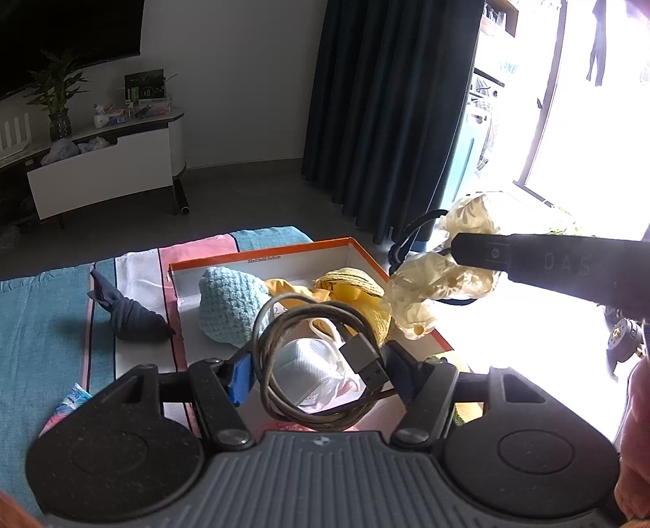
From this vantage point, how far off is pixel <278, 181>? 1.53 m
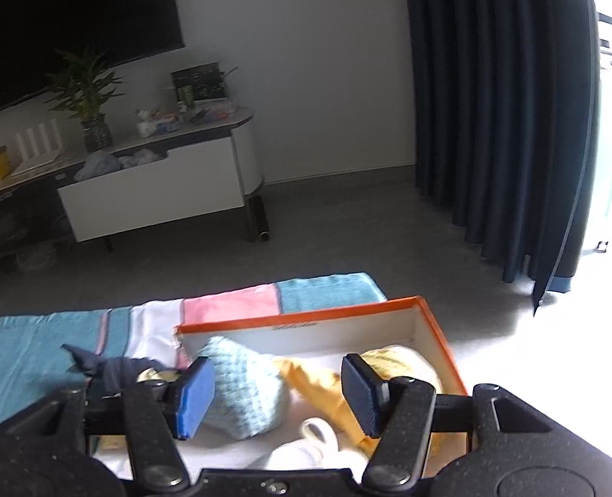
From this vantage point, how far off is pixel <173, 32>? 1.22 m
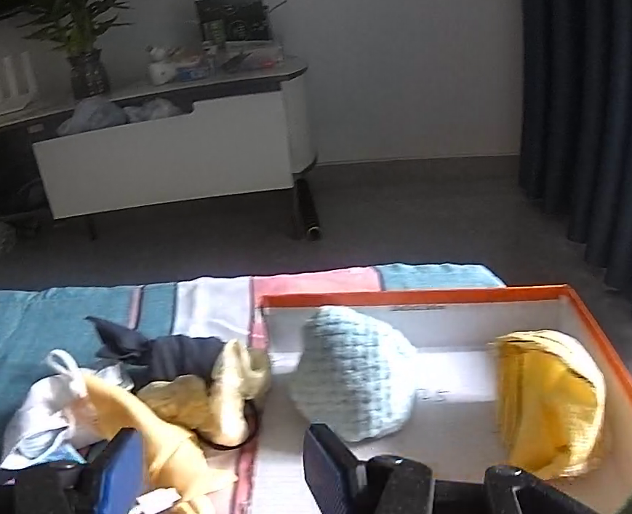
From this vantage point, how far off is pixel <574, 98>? 1.25 m
